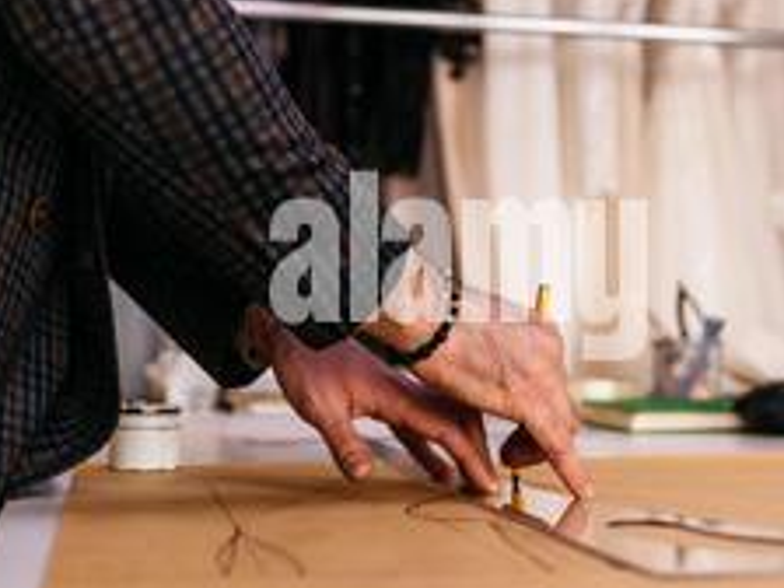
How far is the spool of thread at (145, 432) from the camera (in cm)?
94.5
